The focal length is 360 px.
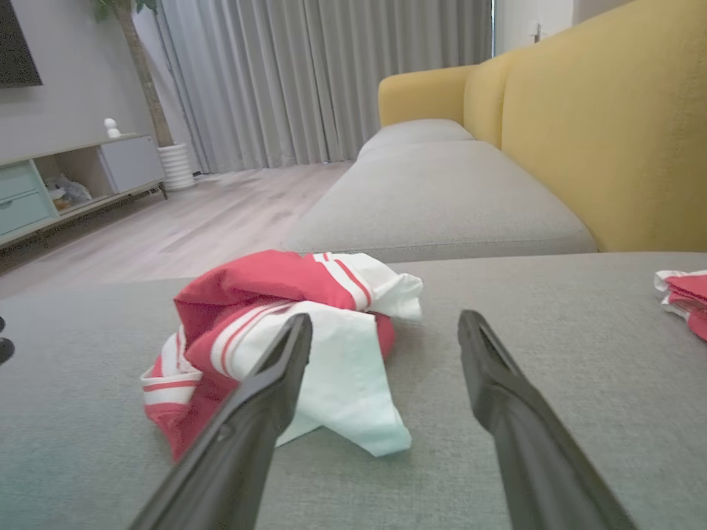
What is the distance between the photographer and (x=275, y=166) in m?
3.818

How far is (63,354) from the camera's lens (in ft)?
1.085

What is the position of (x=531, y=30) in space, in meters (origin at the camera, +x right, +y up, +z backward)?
(0.967, 1.278, -1.974)

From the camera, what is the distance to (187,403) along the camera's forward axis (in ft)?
0.669

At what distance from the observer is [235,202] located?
2571 millimetres

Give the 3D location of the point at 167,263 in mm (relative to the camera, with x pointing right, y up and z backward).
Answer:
(-818, 6, -1661)

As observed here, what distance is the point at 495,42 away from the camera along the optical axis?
9.554 ft

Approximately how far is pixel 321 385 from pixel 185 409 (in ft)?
0.264

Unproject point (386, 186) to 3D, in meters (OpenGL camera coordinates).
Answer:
(0.073, 0.172, -0.810)

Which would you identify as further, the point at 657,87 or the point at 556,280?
the point at 657,87

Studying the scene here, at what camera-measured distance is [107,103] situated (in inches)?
112.71

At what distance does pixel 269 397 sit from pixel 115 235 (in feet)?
8.300

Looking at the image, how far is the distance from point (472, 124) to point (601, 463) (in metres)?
2.114

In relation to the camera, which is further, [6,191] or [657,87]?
[6,191]

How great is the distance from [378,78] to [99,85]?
7.119 ft

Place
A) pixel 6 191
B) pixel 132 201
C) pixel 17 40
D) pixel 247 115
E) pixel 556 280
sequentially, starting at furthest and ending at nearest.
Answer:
pixel 247 115
pixel 132 201
pixel 17 40
pixel 6 191
pixel 556 280

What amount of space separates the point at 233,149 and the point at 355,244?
3.602 m

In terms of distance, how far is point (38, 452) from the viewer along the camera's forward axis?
228mm

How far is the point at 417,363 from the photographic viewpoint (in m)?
0.246

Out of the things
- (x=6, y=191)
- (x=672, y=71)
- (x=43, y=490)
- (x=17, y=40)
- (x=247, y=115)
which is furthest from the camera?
(x=247, y=115)

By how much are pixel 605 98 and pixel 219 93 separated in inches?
147.00

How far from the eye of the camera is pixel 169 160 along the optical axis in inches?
122.96

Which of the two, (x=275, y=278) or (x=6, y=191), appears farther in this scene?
(x=6, y=191)
